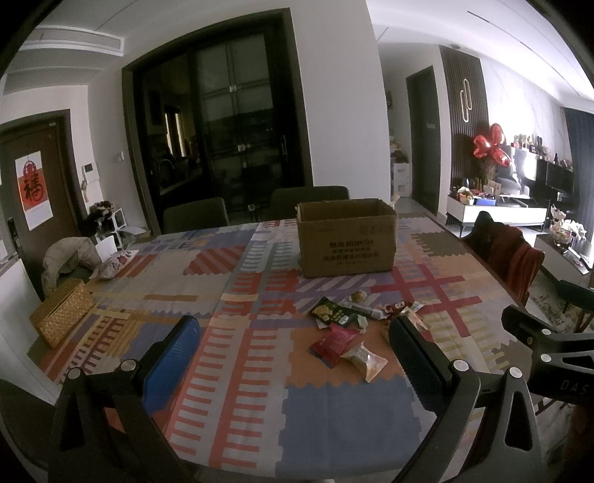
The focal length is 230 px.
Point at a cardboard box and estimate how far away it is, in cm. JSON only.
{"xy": [347, 237], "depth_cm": 50.1}
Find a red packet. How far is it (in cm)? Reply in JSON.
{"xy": [333, 344], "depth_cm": 35.0}
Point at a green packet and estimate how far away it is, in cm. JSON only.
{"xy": [329, 312], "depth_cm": 42.3}
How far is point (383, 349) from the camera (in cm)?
34.7
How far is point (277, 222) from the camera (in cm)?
94.5
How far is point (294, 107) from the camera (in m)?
1.432
